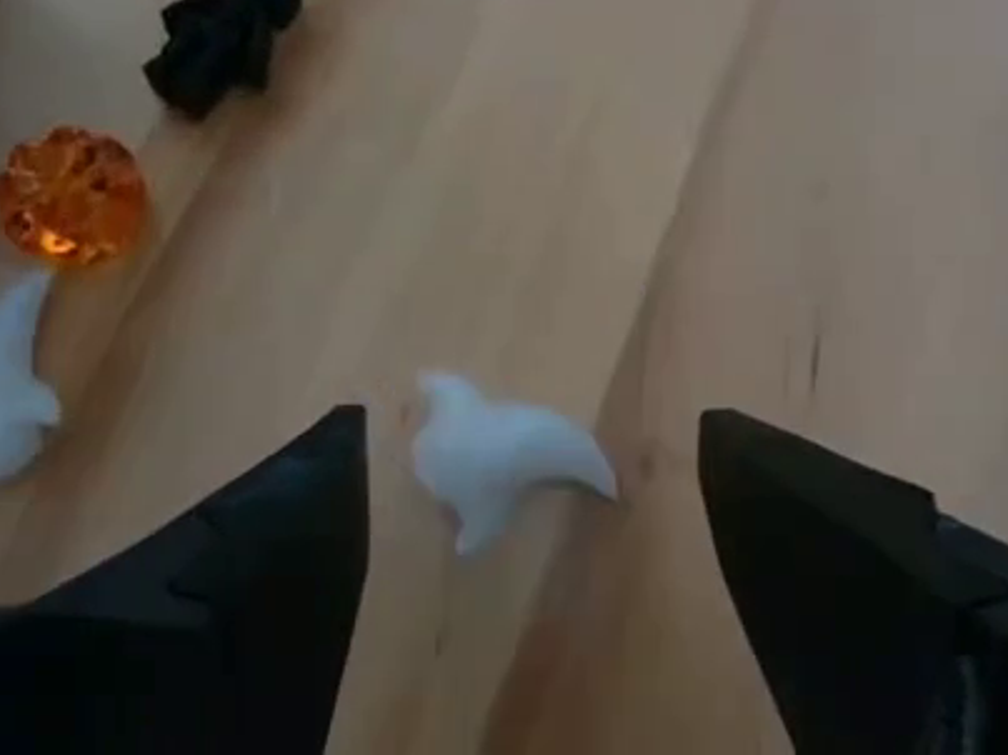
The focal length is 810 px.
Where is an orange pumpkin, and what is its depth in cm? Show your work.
Position in the image: (66, 198)
Edges: (46, 133), (94, 264)
Size in the image = √((94 − 46)² + (264 − 133)²) = 140 px
Physical size ≈ 2.3 cm
Depth = focal length × physical size ÷ size in the image = 810 × 2.3 ÷ 140 = 13.3 cm
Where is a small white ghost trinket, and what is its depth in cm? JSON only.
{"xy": [506, 458], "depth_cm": 12.9}
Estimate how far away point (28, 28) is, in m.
0.152
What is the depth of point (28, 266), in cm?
13.5
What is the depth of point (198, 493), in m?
0.124
